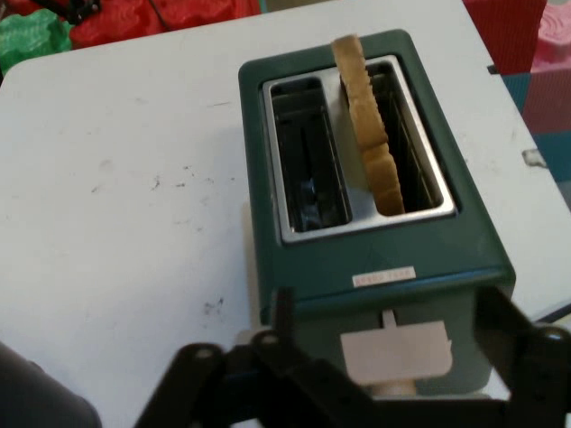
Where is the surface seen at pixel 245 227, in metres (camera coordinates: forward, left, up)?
(0.526, 0.038, -0.014)

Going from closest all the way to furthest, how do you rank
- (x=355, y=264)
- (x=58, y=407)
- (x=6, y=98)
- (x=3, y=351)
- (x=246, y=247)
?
(x=355, y=264)
(x=3, y=351)
(x=58, y=407)
(x=246, y=247)
(x=6, y=98)

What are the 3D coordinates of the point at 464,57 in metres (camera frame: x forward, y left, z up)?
(0.620, -0.201, 0.177)

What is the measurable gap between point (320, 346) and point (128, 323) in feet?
0.806

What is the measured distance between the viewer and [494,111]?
1.836 ft

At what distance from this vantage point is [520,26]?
874 millimetres

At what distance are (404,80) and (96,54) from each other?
0.540 meters

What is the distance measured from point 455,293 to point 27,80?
0.685 metres

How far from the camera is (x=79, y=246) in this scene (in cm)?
54.8

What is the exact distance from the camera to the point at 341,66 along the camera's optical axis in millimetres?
303

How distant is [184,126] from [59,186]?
153 mm

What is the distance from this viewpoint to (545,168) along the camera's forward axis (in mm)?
506

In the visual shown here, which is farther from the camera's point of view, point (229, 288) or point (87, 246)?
point (87, 246)

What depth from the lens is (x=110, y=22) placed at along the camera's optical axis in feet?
3.023

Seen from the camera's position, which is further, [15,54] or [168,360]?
[15,54]

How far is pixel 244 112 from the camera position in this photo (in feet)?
1.249

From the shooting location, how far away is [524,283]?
0.441 metres

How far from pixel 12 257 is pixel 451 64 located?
1.677 feet

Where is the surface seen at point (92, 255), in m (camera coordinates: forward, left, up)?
(0.539, 0.189, -0.040)

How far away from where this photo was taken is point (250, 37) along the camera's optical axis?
721mm

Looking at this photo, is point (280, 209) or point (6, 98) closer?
point (280, 209)

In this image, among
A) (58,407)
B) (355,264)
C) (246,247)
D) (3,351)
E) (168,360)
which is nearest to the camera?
(355,264)

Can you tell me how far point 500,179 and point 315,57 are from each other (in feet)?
0.739
